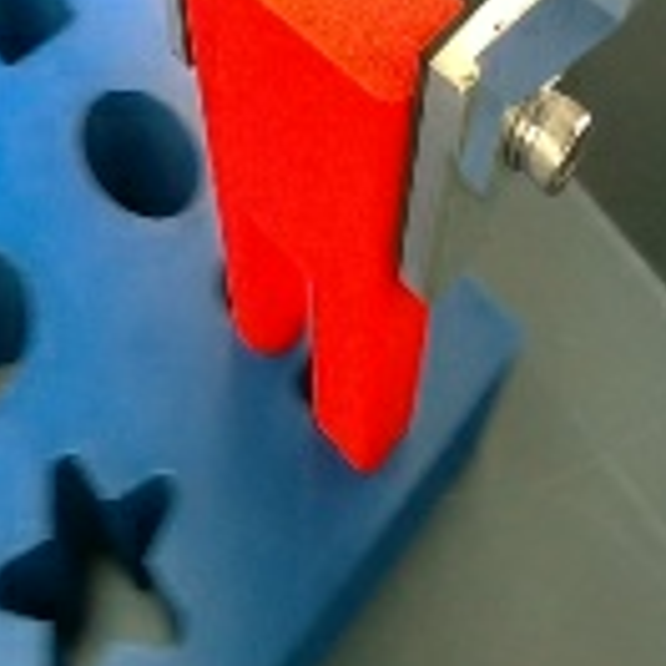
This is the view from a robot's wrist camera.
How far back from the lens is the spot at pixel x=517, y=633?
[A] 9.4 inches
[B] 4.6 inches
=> A
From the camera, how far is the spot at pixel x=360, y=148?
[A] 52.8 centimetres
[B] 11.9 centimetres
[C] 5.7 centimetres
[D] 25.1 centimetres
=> B
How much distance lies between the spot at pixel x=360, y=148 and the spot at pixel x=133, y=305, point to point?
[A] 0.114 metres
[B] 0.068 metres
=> A
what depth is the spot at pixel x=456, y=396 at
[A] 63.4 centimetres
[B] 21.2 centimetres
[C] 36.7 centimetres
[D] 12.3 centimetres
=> B
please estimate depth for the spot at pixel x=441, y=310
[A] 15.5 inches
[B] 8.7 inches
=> B
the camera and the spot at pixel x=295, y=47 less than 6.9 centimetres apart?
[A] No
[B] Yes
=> A
